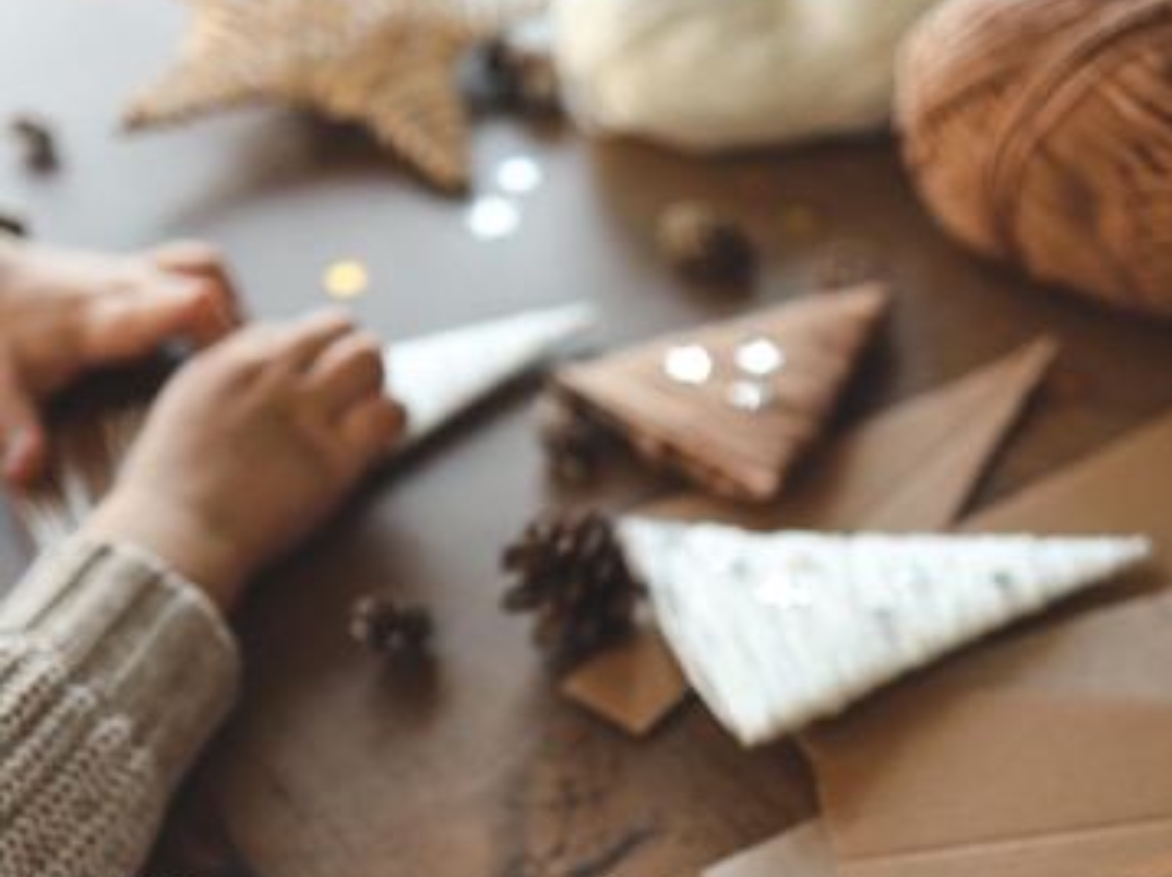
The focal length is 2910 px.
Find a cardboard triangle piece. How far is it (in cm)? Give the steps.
Position in the image: (842, 603)
Edges: (659, 623), (1144, 557)
Apparent size = √((1144 − 659)² + (623 − 557)²) = 489 px
Real size ≈ 13.1 cm
Depth = focal length × real size / apparent size = 2910 × 13.1 / 489 = 78.0 cm
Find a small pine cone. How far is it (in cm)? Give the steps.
Position in the image: (571, 580)
Edges: (541, 515), (600, 646)
Apparent size = √((600 − 541)² + (646 − 515)²) = 144 px
Real size ≈ 3.9 cm
Depth = focal length × real size / apparent size = 2910 × 3.9 / 144 = 78.8 cm
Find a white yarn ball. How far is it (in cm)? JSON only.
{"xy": [764, 4], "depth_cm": 89.9}
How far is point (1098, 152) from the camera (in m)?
0.816
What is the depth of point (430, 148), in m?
0.931
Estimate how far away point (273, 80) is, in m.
0.943
